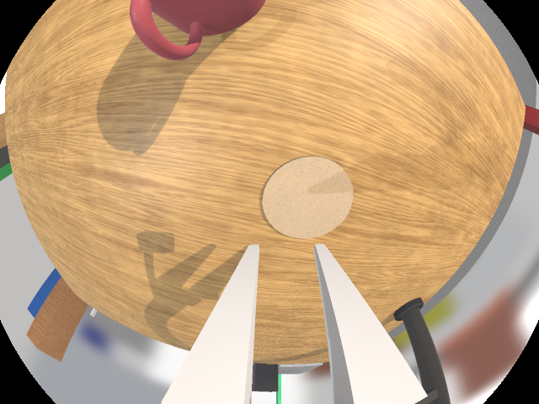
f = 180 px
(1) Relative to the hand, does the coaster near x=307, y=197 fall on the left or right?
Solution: That's right.
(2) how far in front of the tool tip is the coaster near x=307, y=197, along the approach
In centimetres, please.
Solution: That'd be 6.4 cm.
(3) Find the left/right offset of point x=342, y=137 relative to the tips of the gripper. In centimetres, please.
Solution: It comes to 5.3 cm to the right.
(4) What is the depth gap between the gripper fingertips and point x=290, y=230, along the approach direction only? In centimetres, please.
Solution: It's 6.3 cm.
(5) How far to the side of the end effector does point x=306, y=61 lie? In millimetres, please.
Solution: Looks like 18 mm to the right.
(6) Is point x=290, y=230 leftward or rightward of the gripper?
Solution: Right for point x=290, y=230.
